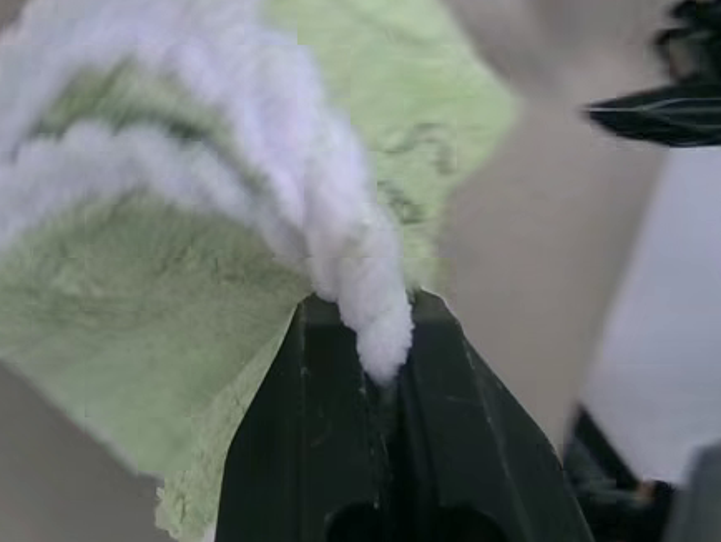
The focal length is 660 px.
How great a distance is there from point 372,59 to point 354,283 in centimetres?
17.4

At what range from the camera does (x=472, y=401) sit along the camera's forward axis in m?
0.07

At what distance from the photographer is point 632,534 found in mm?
361

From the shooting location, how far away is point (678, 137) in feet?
0.86

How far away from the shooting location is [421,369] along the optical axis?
0.235 feet

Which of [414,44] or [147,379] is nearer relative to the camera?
[147,379]

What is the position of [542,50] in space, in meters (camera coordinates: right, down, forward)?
(0.090, -0.110, 0.329)

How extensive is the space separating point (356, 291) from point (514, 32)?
0.916 feet

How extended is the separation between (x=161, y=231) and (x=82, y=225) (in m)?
0.01

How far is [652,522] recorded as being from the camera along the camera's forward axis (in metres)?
0.36

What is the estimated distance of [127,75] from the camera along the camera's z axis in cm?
7.4

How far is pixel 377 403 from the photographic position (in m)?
0.07

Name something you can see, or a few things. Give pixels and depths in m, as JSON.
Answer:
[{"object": "white-edged cloth", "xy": [266, 165], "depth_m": 0.072}]

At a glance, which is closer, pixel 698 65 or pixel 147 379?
pixel 147 379

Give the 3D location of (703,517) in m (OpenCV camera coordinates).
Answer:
(0.170, 0.123, 0.348)

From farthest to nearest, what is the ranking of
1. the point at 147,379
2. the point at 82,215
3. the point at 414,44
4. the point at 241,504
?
the point at 414,44, the point at 147,379, the point at 82,215, the point at 241,504

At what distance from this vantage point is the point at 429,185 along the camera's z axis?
0.25 m
